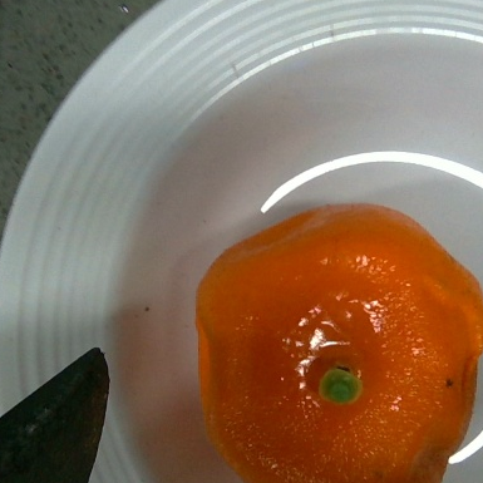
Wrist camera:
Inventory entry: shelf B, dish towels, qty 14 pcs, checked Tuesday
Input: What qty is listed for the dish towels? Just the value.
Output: 14 pcs
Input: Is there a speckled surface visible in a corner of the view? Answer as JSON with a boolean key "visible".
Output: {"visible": true}
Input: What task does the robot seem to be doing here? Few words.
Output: Picking or placing an orange fruit
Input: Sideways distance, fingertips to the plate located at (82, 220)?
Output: Roughly 6.0 cm to the left for the plate located at (82, 220).
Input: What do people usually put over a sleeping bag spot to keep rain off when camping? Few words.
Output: A tent or tarp
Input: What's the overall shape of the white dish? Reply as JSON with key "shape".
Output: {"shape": "round"}
